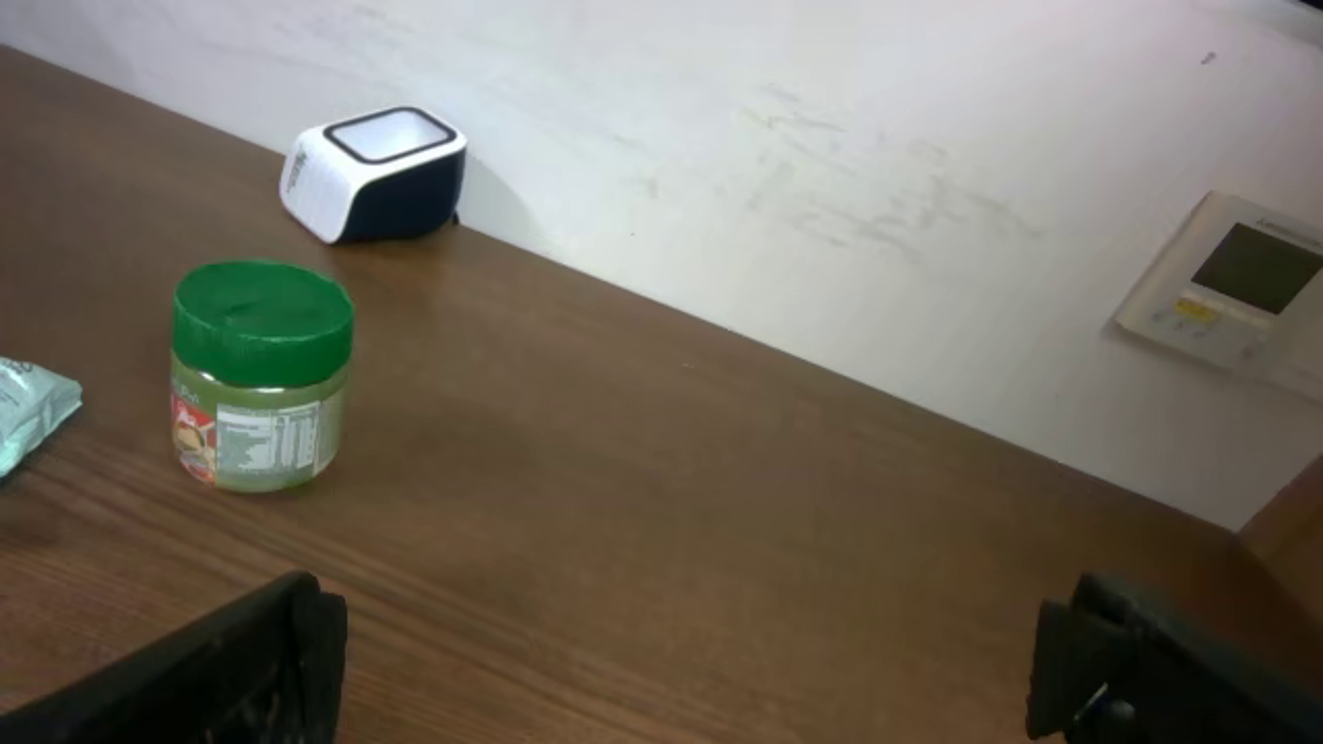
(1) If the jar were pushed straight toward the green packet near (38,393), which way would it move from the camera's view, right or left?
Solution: left
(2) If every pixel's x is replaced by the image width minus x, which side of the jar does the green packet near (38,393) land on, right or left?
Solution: right
